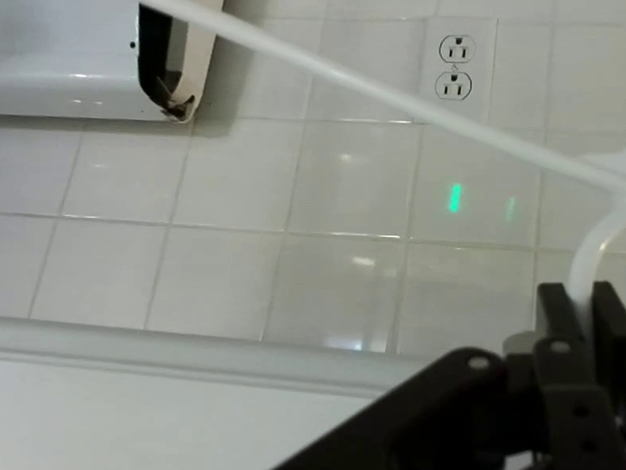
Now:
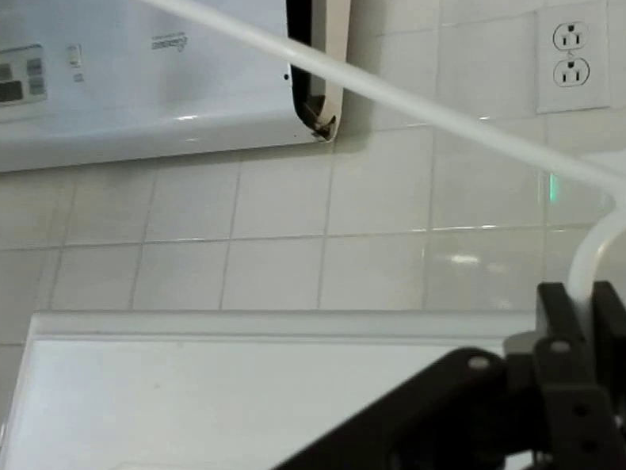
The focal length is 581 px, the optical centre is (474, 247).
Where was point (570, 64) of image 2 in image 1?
[453, 77]
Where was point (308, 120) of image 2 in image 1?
[159, 97]
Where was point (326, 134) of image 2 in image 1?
[181, 114]
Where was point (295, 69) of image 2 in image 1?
[146, 38]
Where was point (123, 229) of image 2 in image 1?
out of view
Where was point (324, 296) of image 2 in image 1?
[160, 291]
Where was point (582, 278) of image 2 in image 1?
on the gripper
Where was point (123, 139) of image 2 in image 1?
out of view
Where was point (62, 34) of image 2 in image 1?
out of view
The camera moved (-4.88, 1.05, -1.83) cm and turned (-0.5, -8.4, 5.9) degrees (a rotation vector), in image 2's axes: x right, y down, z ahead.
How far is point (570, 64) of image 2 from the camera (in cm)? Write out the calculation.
Match in image 1: (453, 77)
Lens distortion: small
With the camera's turn undone = (453, 77) rotated by (0.5, 8.4, -5.9) degrees = (521, 70)
Parallax in x = 521 − 570 = -49 px
Pixels from centre = 521 − 474 = 47 px
Depth = (focal length × move right − pixels from centre × move ahead) ÷ parallax = (581 × (-4.88) − 47 × (-1.83)) ÷ (-49) = (-2835.28 − (-86.01)) ÷ (-49) = -2749.27 ÷ (-49) = 56.1 cm
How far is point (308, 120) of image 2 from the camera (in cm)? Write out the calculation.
Match in image 1: (159, 97)
Lens distortion: small
With the camera's turn undone = (159, 97) rotated by (0.5, 8.4, -5.9) degrees = (248, 129)
Parallax in x = 248 − 308 = -60 px
Pixels from centre = 248 − 474 = -226 px
Depth = (focal length × move right − pixels from centre × move ahead) ÷ parallax = (581 × (-4.88) − (-226) × (-1.83)) ÷ (-60) = (-2835.28 − 413.58) ÷ (-60) = -3248.86 ÷ (-60) = 54.1 cm
